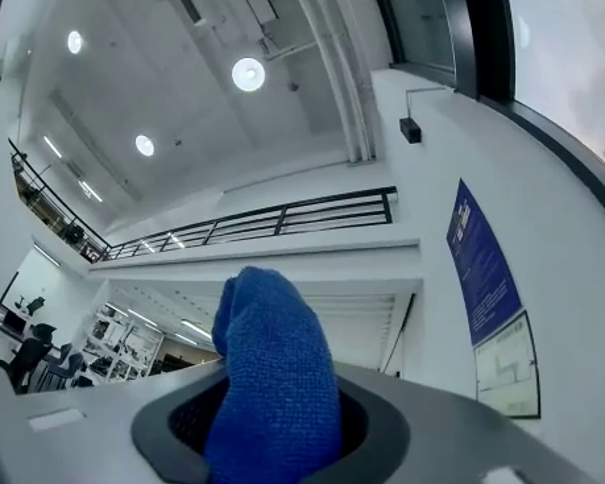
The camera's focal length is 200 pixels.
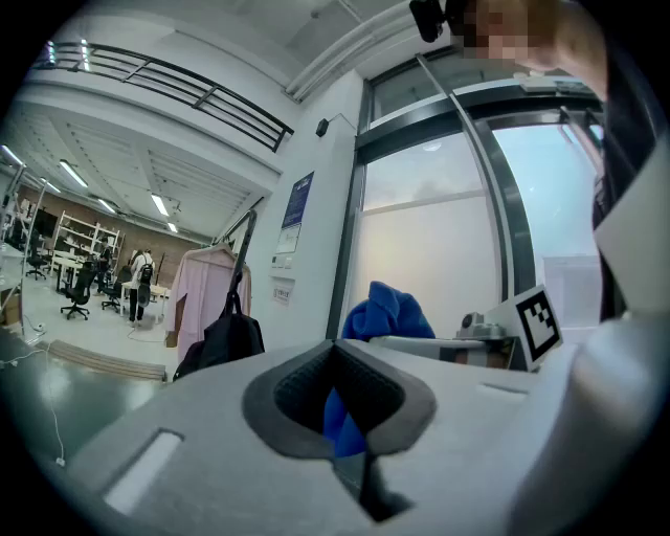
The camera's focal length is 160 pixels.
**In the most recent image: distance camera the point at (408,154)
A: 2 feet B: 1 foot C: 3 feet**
C: 3 feet

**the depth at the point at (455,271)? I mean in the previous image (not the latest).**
2 feet

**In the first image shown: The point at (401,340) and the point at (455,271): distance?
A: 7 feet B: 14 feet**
A: 7 feet

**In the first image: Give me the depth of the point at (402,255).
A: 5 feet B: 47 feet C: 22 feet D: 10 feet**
A: 5 feet

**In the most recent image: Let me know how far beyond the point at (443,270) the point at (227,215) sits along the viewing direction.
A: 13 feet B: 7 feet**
B: 7 feet

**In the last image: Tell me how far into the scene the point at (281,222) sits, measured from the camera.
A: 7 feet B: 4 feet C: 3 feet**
B: 4 feet

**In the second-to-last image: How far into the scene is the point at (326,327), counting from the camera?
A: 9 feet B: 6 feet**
A: 9 feet

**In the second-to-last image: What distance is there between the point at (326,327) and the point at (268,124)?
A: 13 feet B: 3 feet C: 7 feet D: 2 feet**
A: 13 feet

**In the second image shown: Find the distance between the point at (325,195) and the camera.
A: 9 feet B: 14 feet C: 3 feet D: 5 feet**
C: 3 feet

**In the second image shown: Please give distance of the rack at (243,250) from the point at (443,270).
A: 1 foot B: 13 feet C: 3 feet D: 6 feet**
C: 3 feet

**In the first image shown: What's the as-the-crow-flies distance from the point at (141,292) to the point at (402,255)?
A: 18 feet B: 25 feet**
A: 18 feet

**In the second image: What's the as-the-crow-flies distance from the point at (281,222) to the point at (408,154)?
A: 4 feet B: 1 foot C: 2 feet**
A: 4 feet

